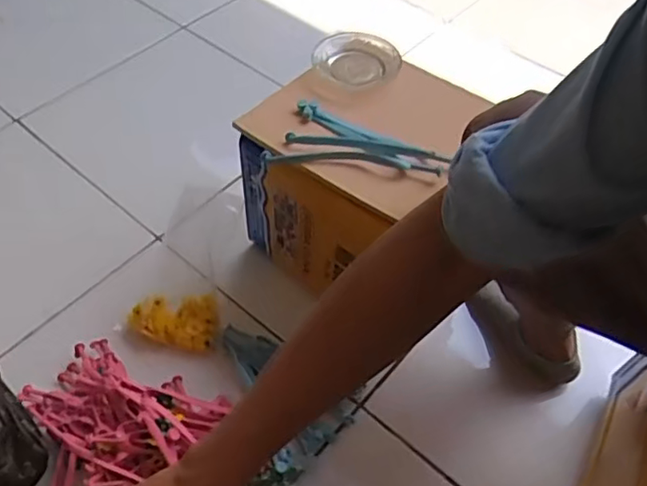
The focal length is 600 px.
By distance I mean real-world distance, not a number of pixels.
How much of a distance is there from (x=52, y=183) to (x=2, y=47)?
1.307 feet

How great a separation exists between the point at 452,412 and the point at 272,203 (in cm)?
35.7

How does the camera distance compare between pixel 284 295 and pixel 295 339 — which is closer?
pixel 295 339

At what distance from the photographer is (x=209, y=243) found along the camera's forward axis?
0.91m

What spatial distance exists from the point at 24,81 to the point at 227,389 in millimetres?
869

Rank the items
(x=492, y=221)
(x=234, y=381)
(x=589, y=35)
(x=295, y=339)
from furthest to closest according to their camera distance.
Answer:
1. (x=589, y=35)
2. (x=234, y=381)
3. (x=295, y=339)
4. (x=492, y=221)

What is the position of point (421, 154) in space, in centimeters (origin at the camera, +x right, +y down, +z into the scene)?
(10.8, -9.8, 66.7)

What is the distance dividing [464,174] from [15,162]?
921mm

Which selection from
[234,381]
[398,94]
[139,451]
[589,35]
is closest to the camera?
[139,451]

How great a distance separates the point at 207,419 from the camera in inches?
27.34

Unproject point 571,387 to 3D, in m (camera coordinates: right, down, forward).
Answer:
(0.316, 0.185, 0.783)

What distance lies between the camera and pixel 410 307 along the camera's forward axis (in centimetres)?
36.0

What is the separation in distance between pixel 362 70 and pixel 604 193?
0.51 meters

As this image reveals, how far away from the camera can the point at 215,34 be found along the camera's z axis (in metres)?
1.23

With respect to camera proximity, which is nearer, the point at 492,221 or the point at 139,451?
the point at 492,221

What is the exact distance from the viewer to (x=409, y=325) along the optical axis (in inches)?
14.61

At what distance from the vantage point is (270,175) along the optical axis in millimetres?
702

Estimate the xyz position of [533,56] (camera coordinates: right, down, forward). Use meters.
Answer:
(0.463, -0.410, 1.338)

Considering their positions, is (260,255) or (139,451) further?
(260,255)

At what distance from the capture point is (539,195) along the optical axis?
29.8 centimetres

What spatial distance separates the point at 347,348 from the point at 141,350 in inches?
19.22

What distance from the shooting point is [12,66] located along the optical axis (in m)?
1.24

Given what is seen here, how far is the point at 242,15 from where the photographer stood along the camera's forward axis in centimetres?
126.3
